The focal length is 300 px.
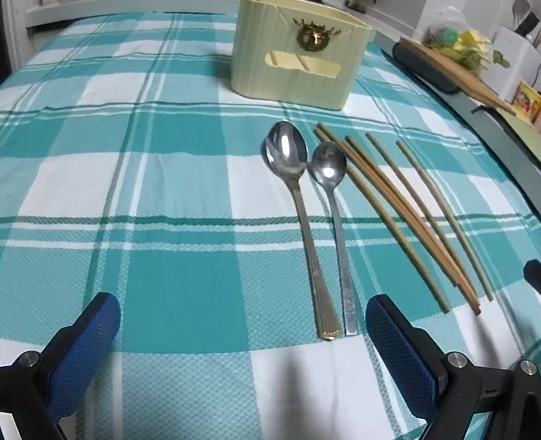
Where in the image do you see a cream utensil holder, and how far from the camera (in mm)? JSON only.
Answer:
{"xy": [299, 48], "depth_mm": 299}

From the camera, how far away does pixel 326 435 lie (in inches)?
5.08

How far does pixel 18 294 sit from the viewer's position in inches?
5.24

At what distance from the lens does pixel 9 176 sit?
0.186 meters

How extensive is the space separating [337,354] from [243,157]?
184 millimetres

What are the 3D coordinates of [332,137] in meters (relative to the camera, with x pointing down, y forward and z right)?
(-0.092, 0.318, 0.070)

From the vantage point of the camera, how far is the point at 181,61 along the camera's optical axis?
0.388m

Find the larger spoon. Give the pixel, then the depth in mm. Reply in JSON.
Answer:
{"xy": [285, 156], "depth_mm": 255}

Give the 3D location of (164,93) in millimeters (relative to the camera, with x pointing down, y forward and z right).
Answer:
(-152, 314, -125)

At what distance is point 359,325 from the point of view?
0.181m

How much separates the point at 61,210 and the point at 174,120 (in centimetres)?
15.0

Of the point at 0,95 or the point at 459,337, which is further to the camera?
the point at 0,95

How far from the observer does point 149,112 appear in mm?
284

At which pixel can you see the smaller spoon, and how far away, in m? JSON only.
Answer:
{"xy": [328, 170], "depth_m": 0.262}

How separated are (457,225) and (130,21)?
2.400ft

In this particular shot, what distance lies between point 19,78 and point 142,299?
435 millimetres

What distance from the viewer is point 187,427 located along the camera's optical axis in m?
0.118

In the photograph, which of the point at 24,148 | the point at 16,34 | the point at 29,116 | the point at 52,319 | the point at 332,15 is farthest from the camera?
the point at 16,34

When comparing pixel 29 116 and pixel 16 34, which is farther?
pixel 16 34

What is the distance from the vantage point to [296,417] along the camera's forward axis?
134 millimetres
